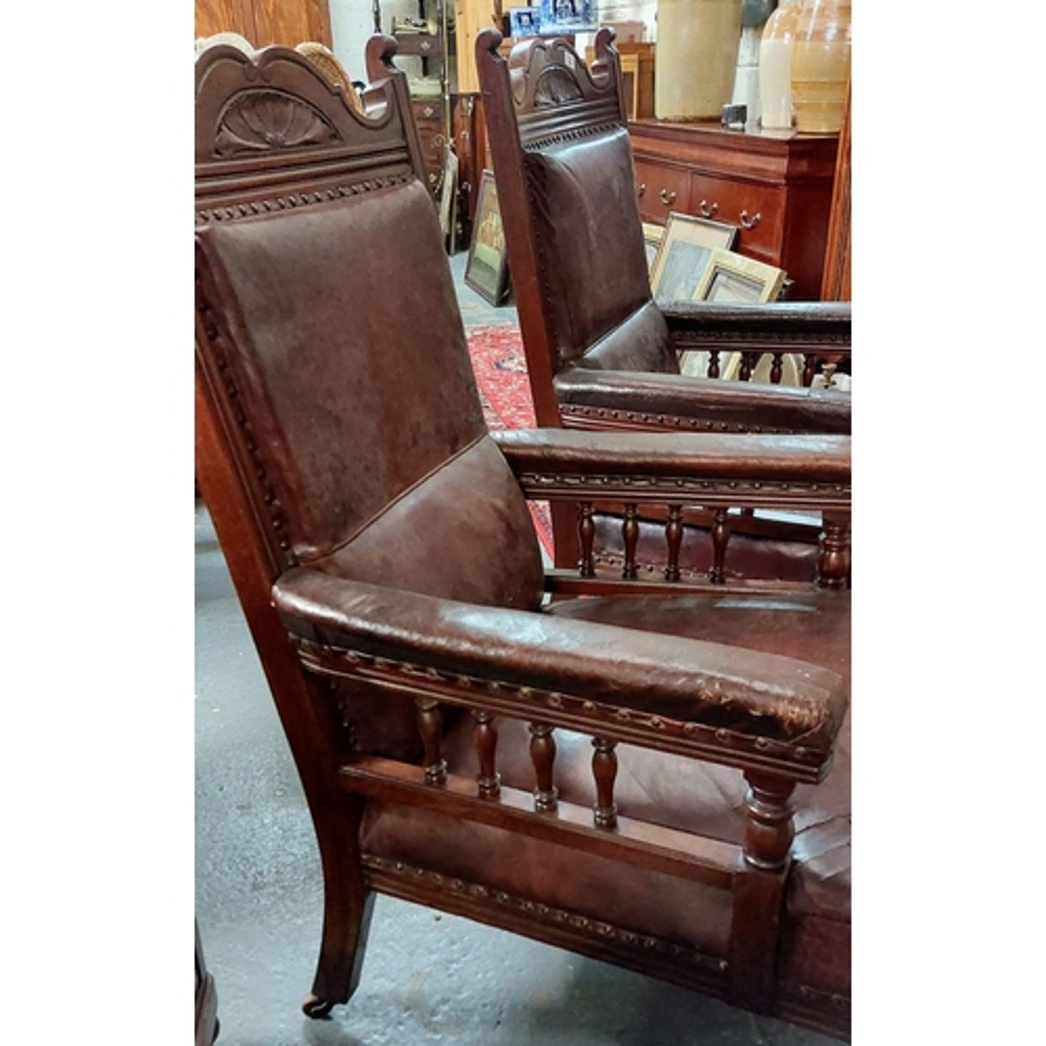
Q1. The beaded wood trim at <588, 712> and the brown leather upholstered back at <369, 394>: distance in meters? Reply in plain English.
A1. Just about 0.47 metres.

Q2. Work out how far the spot at <344, 406> is from the chair armrest at <572, 674>. Use meters. Reply in plain English.
A2. Approximately 0.42 metres.

Q3. How far is the beaded wood trim at <588, 712> from where the picture was taken in meters? Reply in plain English.
A3. Maybe 1.31 metres.

Q4. The brown leather upholstered back at <369, 394> vs the spot at <490, 678>: is the first one nearer the camera? (yes/no)
A4. No.

Q5. dist the spot at <490, 678> to the spot at <402, 170> in meters? Reply in plain English.
A5. Around 0.71 metres, point to point.

Q6. If you measured from the camera, would the chair armrest at <572, 674> or the spot at <289, 141> be closer? Reply in plain English.
A6. Going with the chair armrest at <572, 674>.

Q7. Estimate the camera's range to the spot at <344, 406>. Use meters. Reply in plain English.
A7. Close to 1.53 metres.

